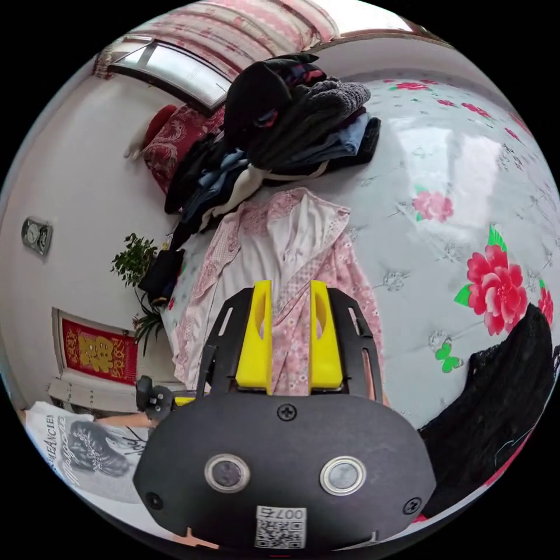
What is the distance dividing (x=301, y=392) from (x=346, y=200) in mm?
396

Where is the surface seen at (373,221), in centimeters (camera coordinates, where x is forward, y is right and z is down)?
(27.1, 18.0, -12.0)

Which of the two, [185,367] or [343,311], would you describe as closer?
[343,311]

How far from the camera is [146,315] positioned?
1241mm

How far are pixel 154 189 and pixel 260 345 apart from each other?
1.668 meters

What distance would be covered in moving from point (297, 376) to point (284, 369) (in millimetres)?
33

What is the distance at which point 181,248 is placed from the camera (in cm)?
97.8

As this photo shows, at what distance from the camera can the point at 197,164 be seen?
1.471 feet

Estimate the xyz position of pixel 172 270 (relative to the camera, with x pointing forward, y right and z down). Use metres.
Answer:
(0.824, -0.601, -0.078)

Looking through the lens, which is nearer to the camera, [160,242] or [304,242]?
[304,242]

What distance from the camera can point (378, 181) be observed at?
28.1 cm

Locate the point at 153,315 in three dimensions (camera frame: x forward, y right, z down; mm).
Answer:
(1252, -1156, 287)

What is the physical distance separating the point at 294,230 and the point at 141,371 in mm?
2352

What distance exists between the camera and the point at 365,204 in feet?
0.949

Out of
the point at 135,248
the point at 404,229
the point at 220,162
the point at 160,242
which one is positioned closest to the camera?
the point at 404,229

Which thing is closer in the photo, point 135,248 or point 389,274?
point 389,274

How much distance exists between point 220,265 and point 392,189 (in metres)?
0.525

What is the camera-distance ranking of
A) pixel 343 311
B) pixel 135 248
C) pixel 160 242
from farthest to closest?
pixel 160 242 > pixel 135 248 > pixel 343 311

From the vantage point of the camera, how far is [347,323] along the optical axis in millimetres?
80

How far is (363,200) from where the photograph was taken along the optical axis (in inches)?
11.56

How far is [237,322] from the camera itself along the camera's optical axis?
0.084m

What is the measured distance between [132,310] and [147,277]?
2.416ft

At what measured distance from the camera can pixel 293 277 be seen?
334 mm
